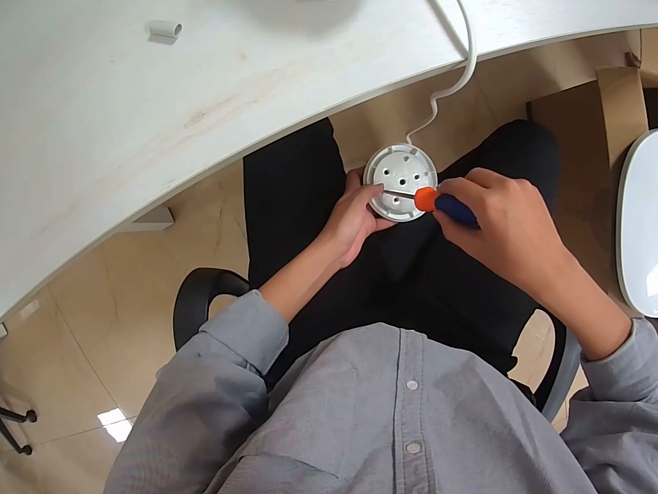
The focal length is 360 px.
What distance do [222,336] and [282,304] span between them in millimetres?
83

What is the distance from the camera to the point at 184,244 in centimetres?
97.6

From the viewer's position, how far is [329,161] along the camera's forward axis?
20.35 inches

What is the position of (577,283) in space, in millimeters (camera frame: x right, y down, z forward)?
(222, 30, 259)

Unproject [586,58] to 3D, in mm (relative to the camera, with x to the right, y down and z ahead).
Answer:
(846, -641, 821)

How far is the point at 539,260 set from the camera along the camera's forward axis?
0.862 ft

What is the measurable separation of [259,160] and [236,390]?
304mm

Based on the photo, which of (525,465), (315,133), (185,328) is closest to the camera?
(525,465)

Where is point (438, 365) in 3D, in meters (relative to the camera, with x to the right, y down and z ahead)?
(0.120, 0.129, 0.358)

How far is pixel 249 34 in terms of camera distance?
19.2 cm

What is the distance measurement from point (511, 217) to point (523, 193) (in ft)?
0.082

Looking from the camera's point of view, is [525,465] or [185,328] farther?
[185,328]

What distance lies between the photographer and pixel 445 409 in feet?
1.010

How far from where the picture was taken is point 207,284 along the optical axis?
1.493ft

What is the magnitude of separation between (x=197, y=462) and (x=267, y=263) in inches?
12.47

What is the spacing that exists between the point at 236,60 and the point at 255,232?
1.077 feet

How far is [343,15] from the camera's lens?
0.192m

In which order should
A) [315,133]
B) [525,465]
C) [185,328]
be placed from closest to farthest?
[525,465]
[185,328]
[315,133]

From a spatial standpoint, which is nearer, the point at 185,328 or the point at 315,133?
the point at 185,328

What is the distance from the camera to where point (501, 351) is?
494 mm

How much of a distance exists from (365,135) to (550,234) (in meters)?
0.716

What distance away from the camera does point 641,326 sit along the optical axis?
256mm
